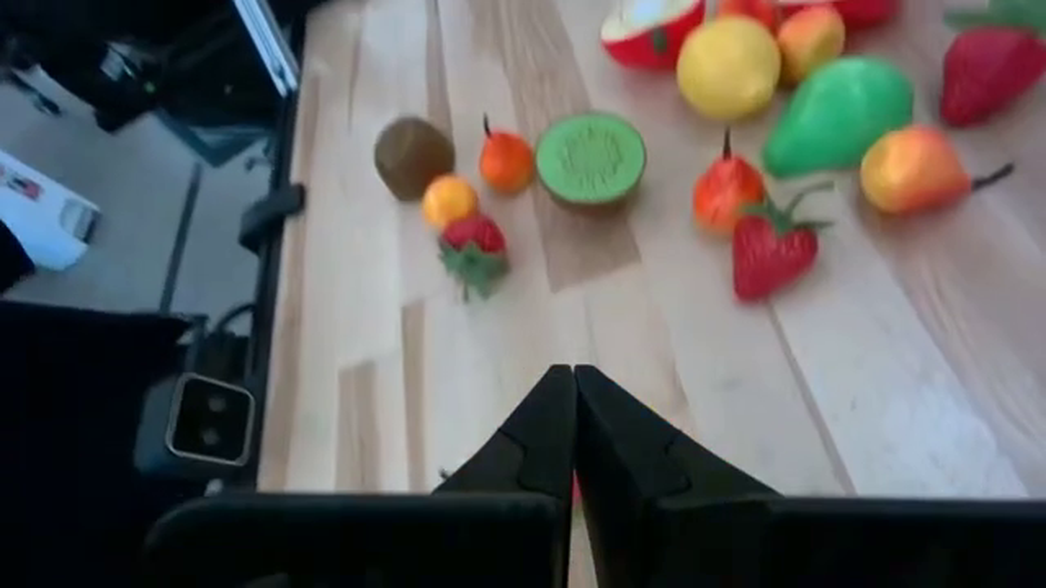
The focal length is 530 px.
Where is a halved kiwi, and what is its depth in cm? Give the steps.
Location: (590, 146)
Endpoints: (536, 162), (644, 162)
Size in pixels = 644 - 536 = 108 px
Real size ≈ 5.0 cm
Depth = focal length × real size / size in pixels = 530 × 5.0 / 108 = 24.5 cm
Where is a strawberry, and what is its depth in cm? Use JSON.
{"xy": [775, 242], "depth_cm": 19.5}
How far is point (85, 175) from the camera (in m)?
2.724
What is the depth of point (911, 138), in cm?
19.2
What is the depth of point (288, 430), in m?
0.294
